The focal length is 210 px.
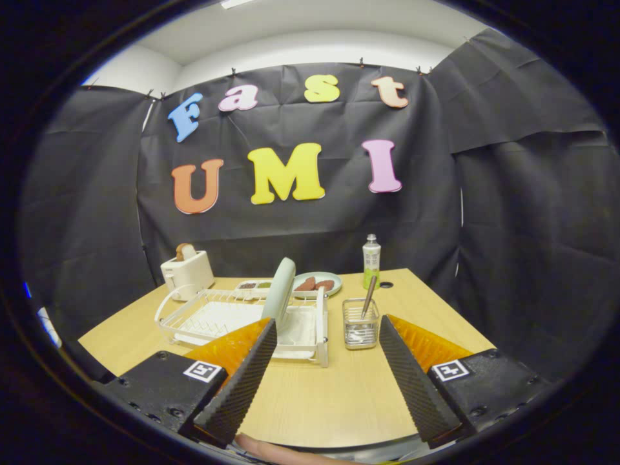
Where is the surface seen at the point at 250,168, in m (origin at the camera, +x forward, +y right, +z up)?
(0.927, -0.287, 0.347)

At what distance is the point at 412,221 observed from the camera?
3.054ft

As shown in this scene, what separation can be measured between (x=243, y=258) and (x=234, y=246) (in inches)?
3.23

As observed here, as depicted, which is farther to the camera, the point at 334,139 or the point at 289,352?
the point at 334,139

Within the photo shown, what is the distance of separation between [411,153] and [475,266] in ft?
2.404

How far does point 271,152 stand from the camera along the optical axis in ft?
3.012

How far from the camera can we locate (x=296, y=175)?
931 mm

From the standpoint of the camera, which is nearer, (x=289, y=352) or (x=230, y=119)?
(x=289, y=352)

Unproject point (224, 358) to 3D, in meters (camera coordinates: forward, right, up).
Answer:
(0.081, -0.047, -0.073)

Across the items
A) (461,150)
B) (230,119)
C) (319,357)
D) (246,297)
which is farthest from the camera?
(230,119)

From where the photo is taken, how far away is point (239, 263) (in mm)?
987

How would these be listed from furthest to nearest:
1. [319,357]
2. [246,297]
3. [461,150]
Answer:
[461,150]
[246,297]
[319,357]

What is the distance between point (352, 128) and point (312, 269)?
0.821 metres

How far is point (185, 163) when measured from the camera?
35.71 inches

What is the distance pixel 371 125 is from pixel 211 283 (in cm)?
111.7

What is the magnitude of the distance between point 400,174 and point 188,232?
3.668ft

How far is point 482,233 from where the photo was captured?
723mm

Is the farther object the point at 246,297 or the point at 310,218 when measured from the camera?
the point at 310,218

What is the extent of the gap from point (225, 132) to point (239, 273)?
83.7 cm

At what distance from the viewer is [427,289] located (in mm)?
576

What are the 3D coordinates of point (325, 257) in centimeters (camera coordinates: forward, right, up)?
(96.9, 7.0, -13.3)

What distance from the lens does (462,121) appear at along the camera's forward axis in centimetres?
67.4

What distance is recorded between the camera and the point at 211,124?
34.57 inches
